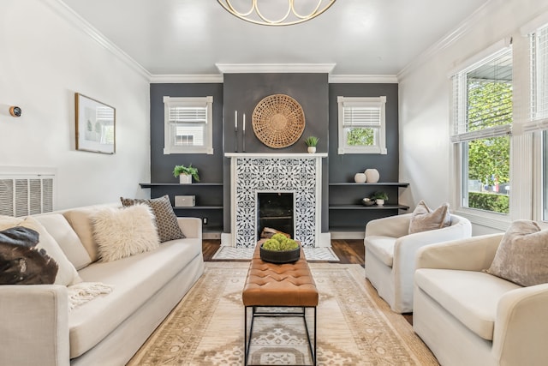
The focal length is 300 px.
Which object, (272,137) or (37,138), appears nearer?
(37,138)

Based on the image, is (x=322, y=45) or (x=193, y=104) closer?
(x=322, y=45)

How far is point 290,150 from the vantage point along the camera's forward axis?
4785mm

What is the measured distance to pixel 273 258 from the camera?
2201 millimetres

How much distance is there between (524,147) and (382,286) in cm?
171

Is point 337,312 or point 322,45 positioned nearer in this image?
point 337,312

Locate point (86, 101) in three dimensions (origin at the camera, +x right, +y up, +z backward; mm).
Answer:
(-2105, 915, -3355)

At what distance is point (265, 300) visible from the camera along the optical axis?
168 centimetres

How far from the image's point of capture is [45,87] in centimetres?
278

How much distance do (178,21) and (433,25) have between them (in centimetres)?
285

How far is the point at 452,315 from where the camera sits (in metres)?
1.72

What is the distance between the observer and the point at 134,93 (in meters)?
4.60

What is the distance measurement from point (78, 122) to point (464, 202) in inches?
175

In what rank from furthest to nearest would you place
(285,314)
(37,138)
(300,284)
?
1. (37,138)
2. (285,314)
3. (300,284)

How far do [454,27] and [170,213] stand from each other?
149 inches

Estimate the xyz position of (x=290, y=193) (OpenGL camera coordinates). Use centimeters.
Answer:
(27, -16, -474)

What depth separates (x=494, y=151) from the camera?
9.89ft

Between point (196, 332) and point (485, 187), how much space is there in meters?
3.16

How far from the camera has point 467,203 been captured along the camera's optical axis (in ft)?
11.3

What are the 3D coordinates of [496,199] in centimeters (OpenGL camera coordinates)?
(224, -16, -301)

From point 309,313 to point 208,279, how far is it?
4.19 feet

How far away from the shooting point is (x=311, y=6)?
3014 millimetres

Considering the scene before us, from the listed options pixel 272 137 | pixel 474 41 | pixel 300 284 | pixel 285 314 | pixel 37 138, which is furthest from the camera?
pixel 272 137
